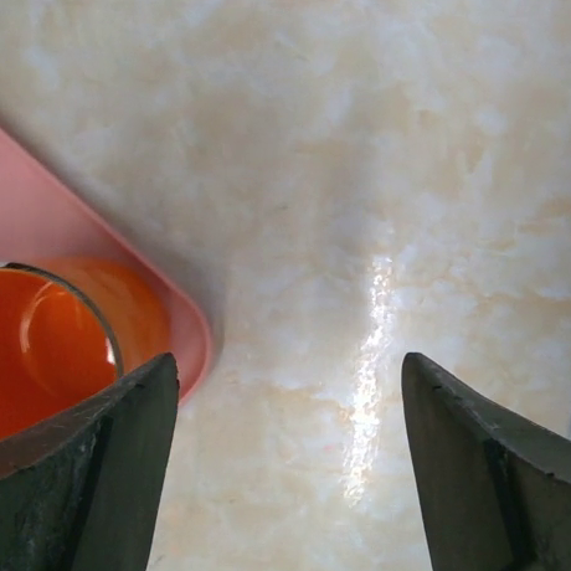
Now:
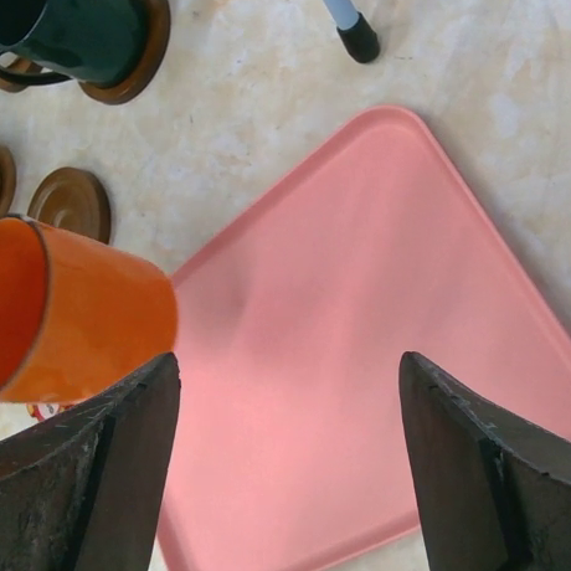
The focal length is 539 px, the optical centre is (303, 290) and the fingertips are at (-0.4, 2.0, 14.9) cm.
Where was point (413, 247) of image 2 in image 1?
out of view
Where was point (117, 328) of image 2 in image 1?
out of view
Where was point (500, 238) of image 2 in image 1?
[79, 199]
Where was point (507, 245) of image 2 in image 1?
[87, 204]
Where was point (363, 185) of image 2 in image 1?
out of view
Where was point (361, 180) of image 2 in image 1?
out of view
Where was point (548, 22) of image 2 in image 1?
out of view
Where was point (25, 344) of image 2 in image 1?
out of view
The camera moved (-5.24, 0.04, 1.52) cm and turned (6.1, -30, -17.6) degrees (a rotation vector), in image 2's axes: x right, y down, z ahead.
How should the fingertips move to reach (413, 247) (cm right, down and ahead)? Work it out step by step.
Match in image 1: out of view, so can't triangulate
Estimated depth ≈ 30.8 cm
Right of the camera = (x − centre x) × depth / focal length = (413 − 303) × 30.8 / 539 = 6.3 cm
Down from the camera = (y − centre y) × depth / focal length = (247 − 290) × 30.8 / 539 = -2.5 cm
From the fingertips = (right, down, depth) − fingertips = (6.3, -2.5, 30.8) − (-0.4, 2.0, 14.9) = (6.7, -4.5, 15.9) cm
Is that point where the fingertips would close? no
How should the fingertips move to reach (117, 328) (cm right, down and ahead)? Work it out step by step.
Match in image 1: out of view, so can't triangulate
Estimated depth ≈ 25.7 cm
Right of the camera = (x − centre x) × depth / focal length = (117 − 303) × 25.7 / 539 = -8.9 cm
Down from the camera = (y − centre y) × depth / focal length = (328 − 290) × 25.7 / 539 = 1.8 cm
From the fingertips = (right, down, depth) − fingertips = (-8.9, 1.8, 25.7) − (-0.4, 2.0, 14.9) = (-8.5, -0.2, 10.8) cm
Is that point where the fingertips would close? no
